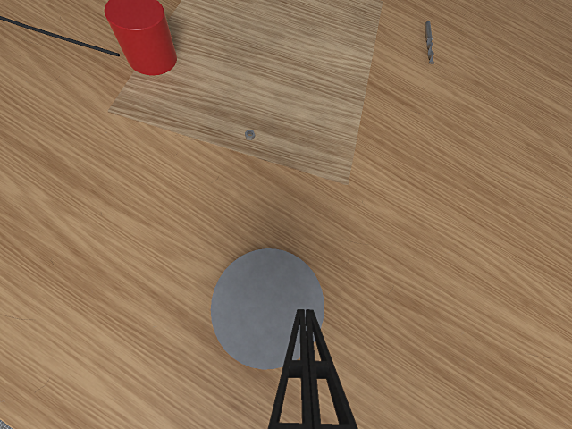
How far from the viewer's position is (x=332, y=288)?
23.6 cm

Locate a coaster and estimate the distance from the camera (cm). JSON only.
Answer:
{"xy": [264, 306], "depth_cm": 21.8}

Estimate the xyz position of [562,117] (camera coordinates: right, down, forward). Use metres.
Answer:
(0.399, -0.140, 0.365)

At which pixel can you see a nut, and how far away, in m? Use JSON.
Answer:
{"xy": [249, 137], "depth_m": 0.270}

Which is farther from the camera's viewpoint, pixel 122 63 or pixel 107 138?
pixel 122 63

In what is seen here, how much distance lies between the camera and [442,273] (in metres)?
0.257

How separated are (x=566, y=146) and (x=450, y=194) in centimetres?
21.4

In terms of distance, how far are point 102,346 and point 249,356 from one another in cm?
11.4

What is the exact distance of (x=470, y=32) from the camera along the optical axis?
0.401 m

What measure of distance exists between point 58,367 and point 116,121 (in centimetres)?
22.1

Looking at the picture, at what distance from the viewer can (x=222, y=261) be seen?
23.0 centimetres

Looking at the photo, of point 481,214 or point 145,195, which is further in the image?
point 481,214

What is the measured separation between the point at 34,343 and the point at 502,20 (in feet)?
2.419

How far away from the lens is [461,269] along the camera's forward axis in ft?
0.858

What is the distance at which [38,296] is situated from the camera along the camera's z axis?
20.0cm

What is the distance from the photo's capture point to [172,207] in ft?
0.784

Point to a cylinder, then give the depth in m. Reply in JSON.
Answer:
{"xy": [142, 35], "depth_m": 0.242}

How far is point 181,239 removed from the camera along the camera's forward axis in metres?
0.231

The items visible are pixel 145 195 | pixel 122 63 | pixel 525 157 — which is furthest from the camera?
pixel 525 157

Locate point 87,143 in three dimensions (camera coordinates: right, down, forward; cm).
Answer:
(-19.5, -7.0, 24.8)
